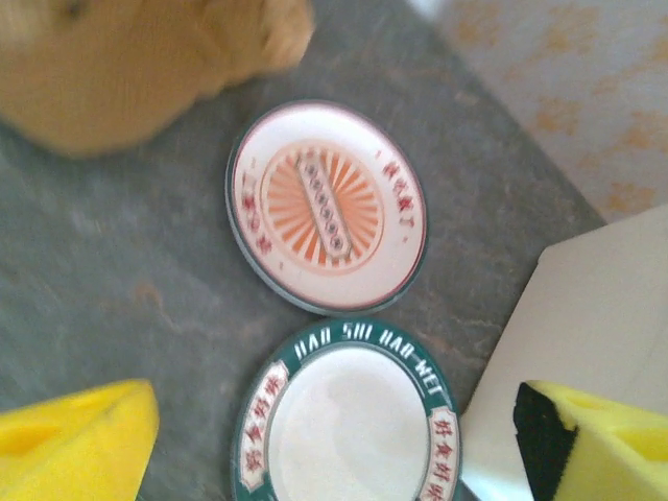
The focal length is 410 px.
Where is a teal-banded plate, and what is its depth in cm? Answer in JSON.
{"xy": [349, 416], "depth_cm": 30.0}
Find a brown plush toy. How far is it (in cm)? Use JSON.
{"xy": [98, 73], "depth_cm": 21.1}
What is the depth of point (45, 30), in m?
0.197
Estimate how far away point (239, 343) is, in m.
0.282
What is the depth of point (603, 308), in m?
0.297
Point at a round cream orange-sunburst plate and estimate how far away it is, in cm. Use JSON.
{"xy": [328, 209], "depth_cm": 33.6}
